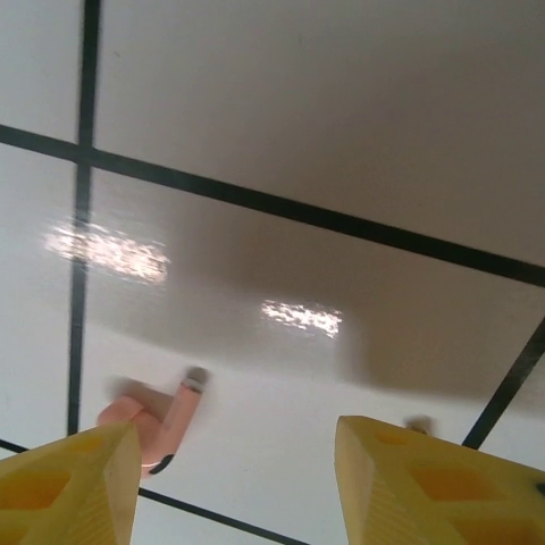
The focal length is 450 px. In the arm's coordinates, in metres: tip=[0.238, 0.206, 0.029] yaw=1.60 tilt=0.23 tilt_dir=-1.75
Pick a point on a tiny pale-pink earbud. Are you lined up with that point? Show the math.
Tiny pale-pink earbud: pixel (178, 417)
Going straight down, the gripper lands at: (252, 385)
Offset right in the image: about -0.017 m
Offset up in the image: about -0.006 m
Image right, in the arm's axes = (cos(yaw), sin(yaw)) = (cos(1.60), sin(1.60)) = (-0.029, 1.000)
Image up, in the arm's axes = (-sin(yaw), cos(yaw)) = (-1.000, -0.029)
Move = offset right * image right + offset up * image up = -0.017 * (-0.029, 1.000) + (-0.006) * (-1.000, -0.029) = (0.006, -0.017) m
New position = tip + move = (0.238, 0.206) + (0.006, -0.017) = (0.244, 0.189) m
Distance to move = sqrt(0.006^2 + (-0.017)^2) = 0.018 m
Lined up (within 0.02 m)? 0.018 < 0.02, so yes
